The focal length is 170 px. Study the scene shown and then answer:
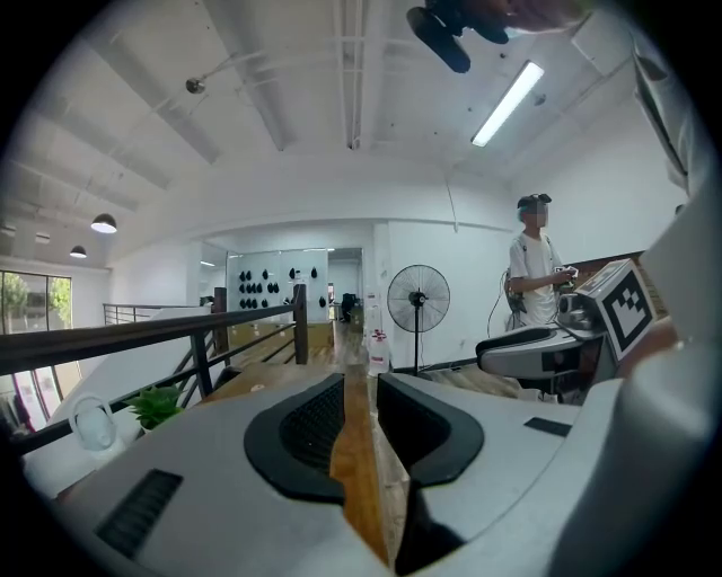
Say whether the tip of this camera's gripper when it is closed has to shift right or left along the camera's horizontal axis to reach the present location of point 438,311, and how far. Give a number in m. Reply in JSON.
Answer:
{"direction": "right", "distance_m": 0.930}

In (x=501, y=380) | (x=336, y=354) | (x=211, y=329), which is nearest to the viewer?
(x=211, y=329)

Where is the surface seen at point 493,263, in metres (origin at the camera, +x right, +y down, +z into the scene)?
(2.168, -0.434, 2.374)

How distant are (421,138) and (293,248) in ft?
11.83

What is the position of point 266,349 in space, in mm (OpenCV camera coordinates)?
(-2071, 1324, 3312)

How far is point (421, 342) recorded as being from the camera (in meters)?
2.24

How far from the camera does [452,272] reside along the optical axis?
7.601ft

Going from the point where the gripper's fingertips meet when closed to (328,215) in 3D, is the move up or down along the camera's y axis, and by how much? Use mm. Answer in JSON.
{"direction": "up", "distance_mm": 1072}

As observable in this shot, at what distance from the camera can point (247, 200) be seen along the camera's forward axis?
2184 mm

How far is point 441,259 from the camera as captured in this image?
2.31 m

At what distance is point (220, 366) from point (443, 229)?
13.232 feet

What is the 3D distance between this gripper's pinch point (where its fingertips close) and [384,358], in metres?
2.43

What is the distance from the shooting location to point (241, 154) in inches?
86.28

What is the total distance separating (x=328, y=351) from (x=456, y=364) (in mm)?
2427

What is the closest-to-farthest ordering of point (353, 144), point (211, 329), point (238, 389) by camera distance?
point (238, 389) < point (211, 329) < point (353, 144)

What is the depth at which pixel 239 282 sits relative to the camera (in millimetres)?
4023

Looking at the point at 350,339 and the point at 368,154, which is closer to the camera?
the point at 368,154

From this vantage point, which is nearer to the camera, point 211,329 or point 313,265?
point 211,329

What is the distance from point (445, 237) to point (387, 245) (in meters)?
0.88

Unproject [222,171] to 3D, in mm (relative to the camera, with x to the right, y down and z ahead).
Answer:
(-2506, -2128, 2180)

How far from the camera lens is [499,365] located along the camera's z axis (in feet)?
0.44

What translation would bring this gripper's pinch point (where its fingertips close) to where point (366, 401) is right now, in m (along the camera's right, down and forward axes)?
(0.007, 0.343, 0.423)

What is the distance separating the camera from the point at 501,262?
7.834 feet

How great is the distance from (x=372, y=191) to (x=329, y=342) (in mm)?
3145

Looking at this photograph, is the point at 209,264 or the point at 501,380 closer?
the point at 501,380

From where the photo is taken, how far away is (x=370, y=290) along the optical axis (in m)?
3.42

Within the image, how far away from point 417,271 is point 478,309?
1344 mm
